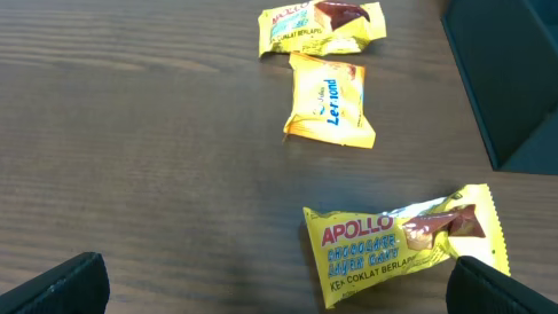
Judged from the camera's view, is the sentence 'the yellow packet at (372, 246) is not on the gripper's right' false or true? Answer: false
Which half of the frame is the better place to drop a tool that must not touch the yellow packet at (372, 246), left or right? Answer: left
